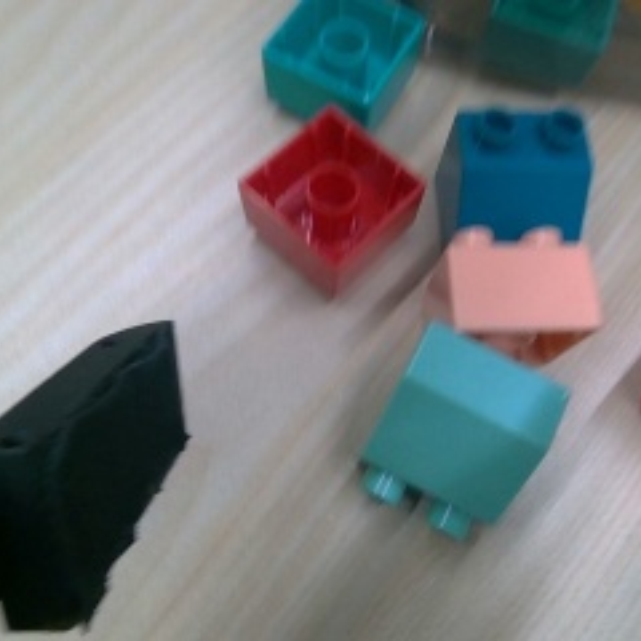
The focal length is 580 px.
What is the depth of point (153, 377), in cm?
8.2
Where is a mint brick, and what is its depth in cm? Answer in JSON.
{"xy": [466, 425], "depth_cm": 11.5}
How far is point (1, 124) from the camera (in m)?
0.16
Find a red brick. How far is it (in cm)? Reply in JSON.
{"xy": [332, 198], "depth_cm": 14.4}
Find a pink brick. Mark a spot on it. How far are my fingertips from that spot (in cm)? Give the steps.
Where the fingertips would meet: at (428, 359), depth ≈ 11.4 cm
Pink brick: at (522, 284), depth ≈ 12.3 cm
Ahead = object depth - fingertip depth = 12.3 - 11.4 = 0.9 cm
Right of the fingertips ≈ 2.1 cm
Down from the fingertips ≈ -1.5 cm
Straight-line distance = sqrt(ahead^2 + right^2 + down^2) = sqrt(0.9^2 + 2.1^2 + (-1.5)^2) = 2.7 cm
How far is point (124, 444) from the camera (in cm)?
7.4
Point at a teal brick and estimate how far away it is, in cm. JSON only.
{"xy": [343, 54], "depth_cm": 15.8}
